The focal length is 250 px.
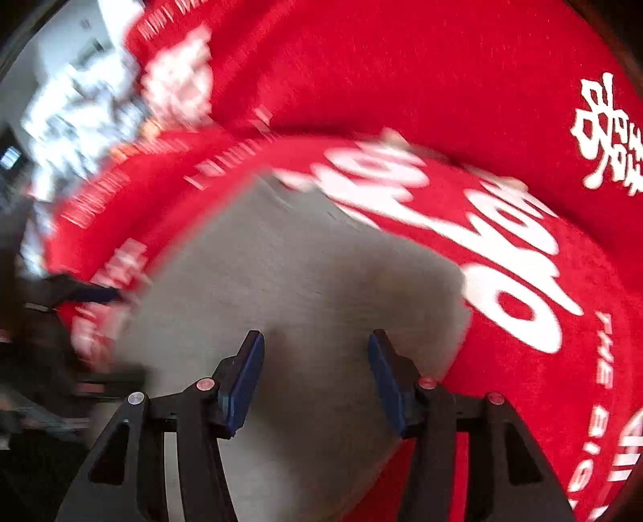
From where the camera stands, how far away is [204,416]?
0.201 ft

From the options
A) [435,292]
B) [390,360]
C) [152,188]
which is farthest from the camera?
[152,188]

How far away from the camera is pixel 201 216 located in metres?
0.26

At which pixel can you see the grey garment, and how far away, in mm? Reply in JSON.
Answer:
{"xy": [289, 281], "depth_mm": 162}

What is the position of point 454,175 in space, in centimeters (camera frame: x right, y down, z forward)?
(20.5, -14.8, 31.4)

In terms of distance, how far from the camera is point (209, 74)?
0.38m

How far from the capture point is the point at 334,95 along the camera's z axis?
325 mm

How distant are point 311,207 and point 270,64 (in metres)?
0.34

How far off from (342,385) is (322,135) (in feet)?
1.38

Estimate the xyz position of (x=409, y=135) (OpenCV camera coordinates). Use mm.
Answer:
(140, -212, 322)

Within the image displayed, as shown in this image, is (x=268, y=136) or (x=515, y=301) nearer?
(x=515, y=301)

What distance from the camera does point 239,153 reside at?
38.7 cm

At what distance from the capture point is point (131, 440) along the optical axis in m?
0.04

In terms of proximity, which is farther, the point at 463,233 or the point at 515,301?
the point at 463,233

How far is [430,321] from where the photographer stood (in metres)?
0.13

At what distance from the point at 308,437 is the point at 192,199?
305 millimetres

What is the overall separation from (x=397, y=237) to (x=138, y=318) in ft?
0.68

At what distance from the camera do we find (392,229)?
0.763ft
